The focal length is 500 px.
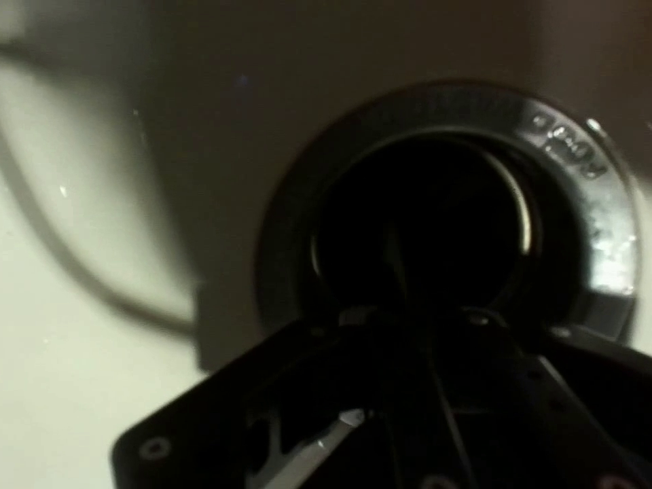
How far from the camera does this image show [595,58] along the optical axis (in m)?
0.13

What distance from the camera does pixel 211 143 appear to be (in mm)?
137

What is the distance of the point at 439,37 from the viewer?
0.13 meters

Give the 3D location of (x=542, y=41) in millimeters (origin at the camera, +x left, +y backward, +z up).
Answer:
(-56, -133, 53)

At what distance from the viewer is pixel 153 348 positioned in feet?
0.50

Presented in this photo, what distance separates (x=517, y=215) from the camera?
154 millimetres

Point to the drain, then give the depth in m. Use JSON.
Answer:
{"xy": [614, 224], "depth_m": 0.147}

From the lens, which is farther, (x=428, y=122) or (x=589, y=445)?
(x=428, y=122)

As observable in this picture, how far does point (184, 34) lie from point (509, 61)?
0.282 feet

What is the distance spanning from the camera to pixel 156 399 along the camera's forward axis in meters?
0.16

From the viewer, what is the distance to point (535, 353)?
117 mm

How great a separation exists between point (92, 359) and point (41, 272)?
3.1cm

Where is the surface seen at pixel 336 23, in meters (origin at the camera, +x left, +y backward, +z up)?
(-0.003, -0.130, 0.057)

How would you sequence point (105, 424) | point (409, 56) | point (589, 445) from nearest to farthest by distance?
point (589, 445) < point (409, 56) < point (105, 424)

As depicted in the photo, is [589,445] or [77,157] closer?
[589,445]

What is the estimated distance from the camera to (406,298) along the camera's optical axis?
14.6 centimetres

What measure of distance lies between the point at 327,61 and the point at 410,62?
0.02 m
